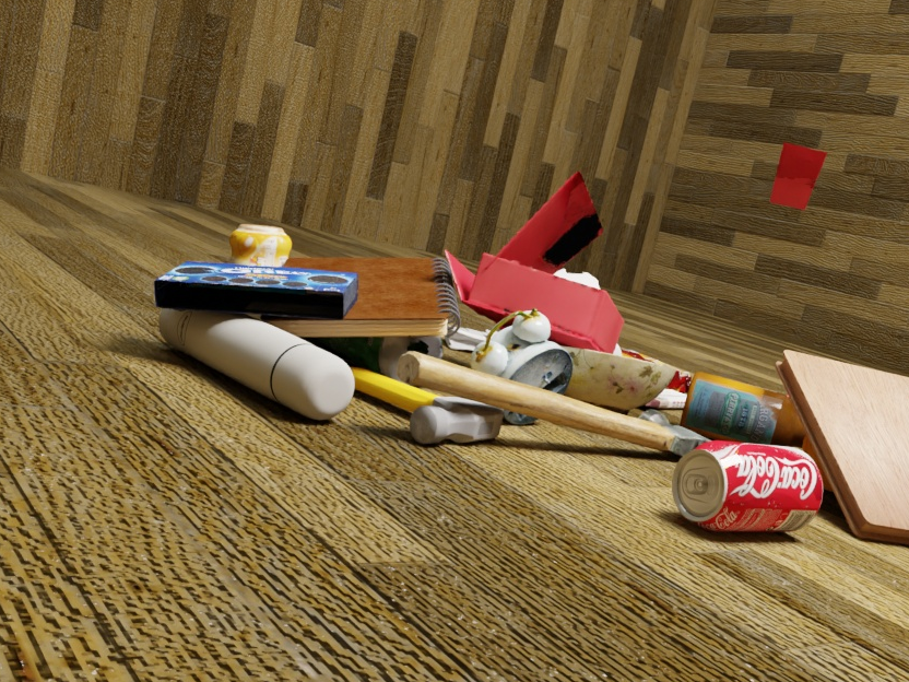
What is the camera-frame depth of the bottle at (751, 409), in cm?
106.4
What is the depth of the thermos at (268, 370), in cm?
80.4
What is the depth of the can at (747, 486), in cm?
72.7
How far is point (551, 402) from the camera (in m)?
0.83
